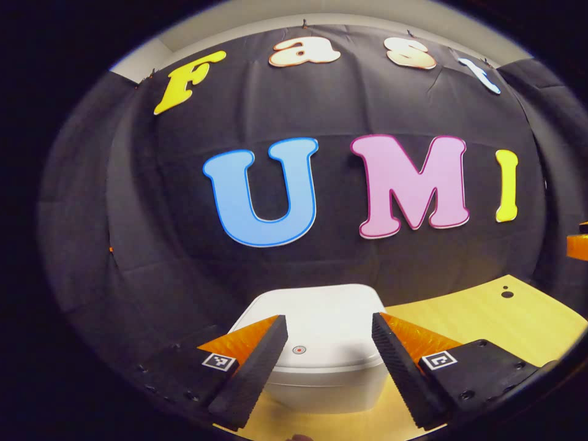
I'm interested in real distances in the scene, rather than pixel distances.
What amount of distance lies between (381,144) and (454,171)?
241 mm

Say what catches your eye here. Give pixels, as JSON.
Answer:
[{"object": "wooden table", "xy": [489, 318]}, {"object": "white desktop bin", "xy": [330, 383]}]

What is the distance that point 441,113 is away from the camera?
376 mm

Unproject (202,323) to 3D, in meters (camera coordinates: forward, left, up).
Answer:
(0.703, 0.443, -0.511)

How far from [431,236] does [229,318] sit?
833 millimetres

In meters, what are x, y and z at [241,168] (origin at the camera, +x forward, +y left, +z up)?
(0.510, 0.150, 0.160)

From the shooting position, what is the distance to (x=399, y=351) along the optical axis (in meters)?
0.070

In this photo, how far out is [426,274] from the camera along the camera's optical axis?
1.692 ft

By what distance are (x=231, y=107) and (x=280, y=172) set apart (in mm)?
296

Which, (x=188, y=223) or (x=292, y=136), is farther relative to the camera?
(x=188, y=223)

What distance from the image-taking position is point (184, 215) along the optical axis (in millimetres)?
597

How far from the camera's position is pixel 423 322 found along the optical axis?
1.459 feet

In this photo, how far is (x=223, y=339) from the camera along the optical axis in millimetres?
100

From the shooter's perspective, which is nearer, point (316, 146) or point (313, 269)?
point (316, 146)

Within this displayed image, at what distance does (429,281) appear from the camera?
0.522 m

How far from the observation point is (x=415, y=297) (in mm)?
555

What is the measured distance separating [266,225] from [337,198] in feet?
0.689

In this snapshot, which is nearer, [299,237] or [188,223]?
[299,237]
